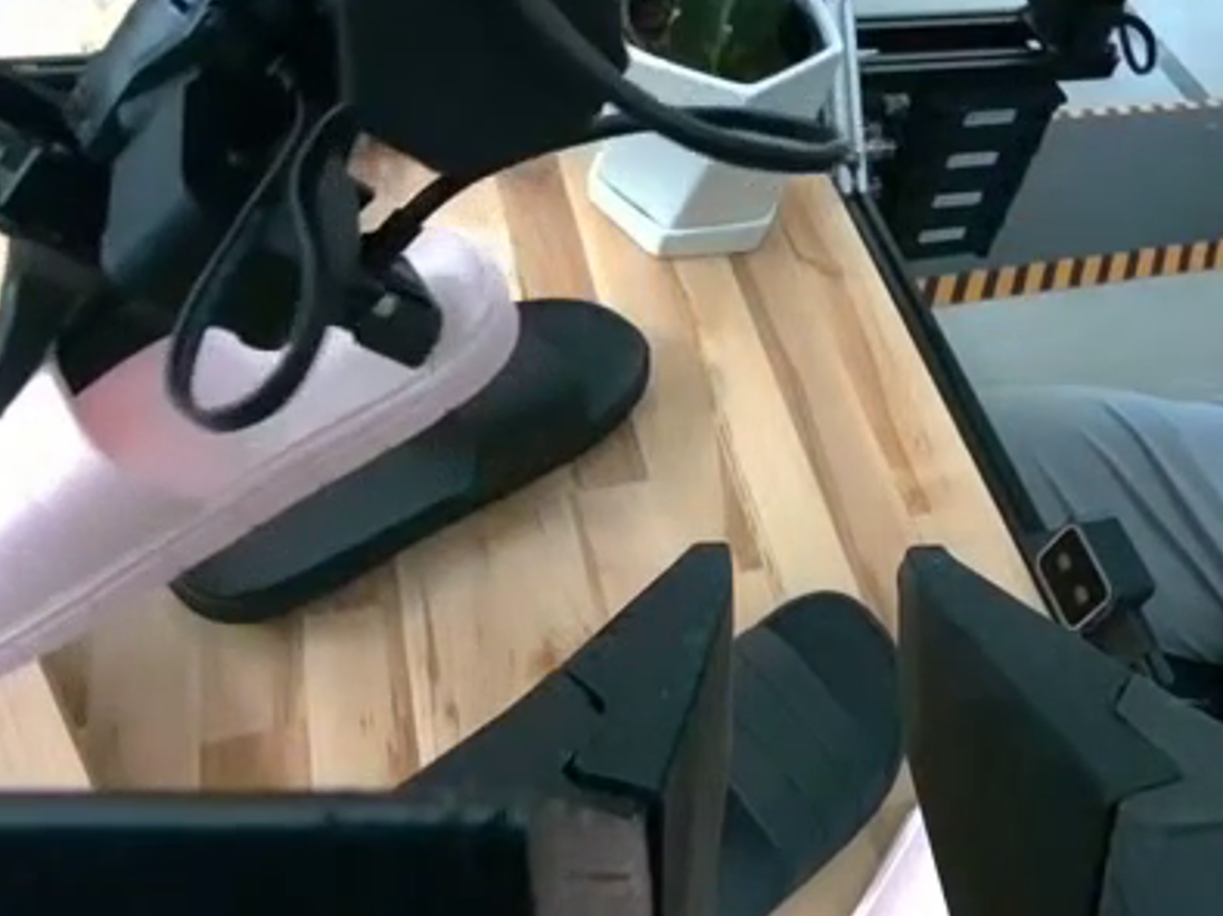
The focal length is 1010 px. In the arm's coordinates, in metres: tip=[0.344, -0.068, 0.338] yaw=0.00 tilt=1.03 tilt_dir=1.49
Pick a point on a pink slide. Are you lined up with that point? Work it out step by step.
Pink slide: at (4, 523)
Where the gripper would land if lowered straight down: below the image
Error right in the image ≈ -0.213 m
Error up in the image ≈ 0.112 m
Image right, in the arm's axes = (cos(yaw), sin(yaw)) = (cos(0.00), sin(0.00)) = (1.000, 0.000)
Image up, in the arm's axes = (-sin(yaw), cos(yaw)) = (0.000, 1.000)
Move = error right × image right + error up × image up = -0.213 × (1.000, 0.000) + 0.112 × (0.000, 1.000) = (-0.213, 0.112) m
Goal = tip + move = (0.344, -0.068) + (-0.213, 0.112) = (0.131, 0.044) m
Distance to move = √((-0.213)² + 0.112²) = 0.241 m
Lined up (within 0.02 m)? 0.241 ≥ 0.02, so no
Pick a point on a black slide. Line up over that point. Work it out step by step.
Black slide: at (563, 392)
Where the gripper would land if lowered straight down: below the image
Error right in the image ≈ -0.063 m
Error up in the image ≈ 0.278 m
Image right, in the arm's axes = (cos(yaw), sin(yaw)) = (cos(0.00), sin(0.00)) = (1.000, 0.000)
Image up, in the arm's axes = (-sin(yaw), cos(yaw)) = (0.000, 1.000)
Move = error right × image right + error up × image up = -0.063 × (1.000, 0.000) + 0.278 × (0.000, 1.000) = (-0.063, 0.278) m
Goal = tip + move = (0.344, -0.068) + (-0.063, 0.278) = (0.281, 0.210) m
Distance to move = √((-0.063)² + 0.278²) = 0.285 m
Already lined up (within 0.02 m)? 0.285 ≥ 0.02, so no
